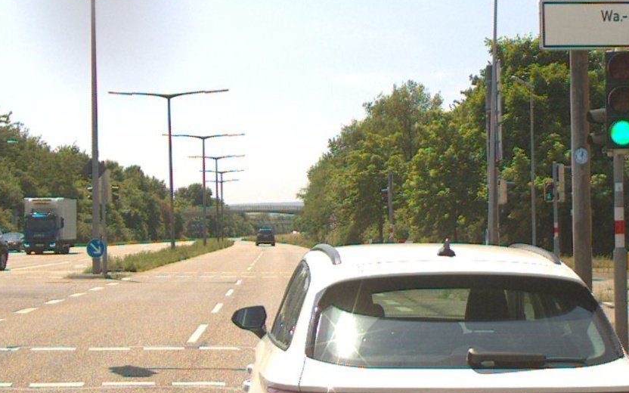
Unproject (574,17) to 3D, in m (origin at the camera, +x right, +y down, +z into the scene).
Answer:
(3.50, -2.29, 16.49)

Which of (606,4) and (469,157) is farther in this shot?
(469,157)

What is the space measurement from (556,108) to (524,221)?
244 inches

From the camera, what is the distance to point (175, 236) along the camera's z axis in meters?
69.6

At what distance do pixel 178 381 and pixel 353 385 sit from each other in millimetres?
8343

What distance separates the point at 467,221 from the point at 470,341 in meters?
59.5

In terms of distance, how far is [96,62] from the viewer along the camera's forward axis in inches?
1575

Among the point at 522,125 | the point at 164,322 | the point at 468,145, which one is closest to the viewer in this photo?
the point at 164,322

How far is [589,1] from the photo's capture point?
1652 cm

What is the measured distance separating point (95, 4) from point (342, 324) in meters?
36.8

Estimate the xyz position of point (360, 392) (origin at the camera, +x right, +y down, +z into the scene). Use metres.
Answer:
(0.16, 0.65, 4.25)

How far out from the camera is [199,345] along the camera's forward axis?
16022mm

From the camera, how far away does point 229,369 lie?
531 inches

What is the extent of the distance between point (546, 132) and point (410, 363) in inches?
2223

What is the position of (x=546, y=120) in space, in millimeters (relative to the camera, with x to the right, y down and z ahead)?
(11624, -3606, 61050)

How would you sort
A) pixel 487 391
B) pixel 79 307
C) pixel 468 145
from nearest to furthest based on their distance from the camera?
pixel 487 391 → pixel 79 307 → pixel 468 145

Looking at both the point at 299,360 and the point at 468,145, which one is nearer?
the point at 299,360

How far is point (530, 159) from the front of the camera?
4995 centimetres

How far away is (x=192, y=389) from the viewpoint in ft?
38.7

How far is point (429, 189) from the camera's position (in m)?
64.2

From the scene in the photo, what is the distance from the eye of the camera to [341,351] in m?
4.36

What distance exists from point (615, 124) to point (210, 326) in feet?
25.0

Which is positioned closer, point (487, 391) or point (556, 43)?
point (487, 391)
